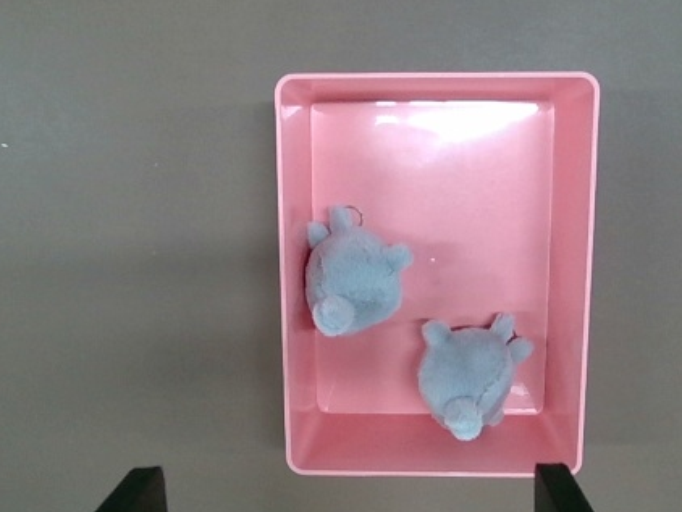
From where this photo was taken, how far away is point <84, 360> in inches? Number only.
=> 25.0
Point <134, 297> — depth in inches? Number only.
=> 24.3
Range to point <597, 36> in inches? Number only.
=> 20.8
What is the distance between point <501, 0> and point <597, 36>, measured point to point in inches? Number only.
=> 3.5
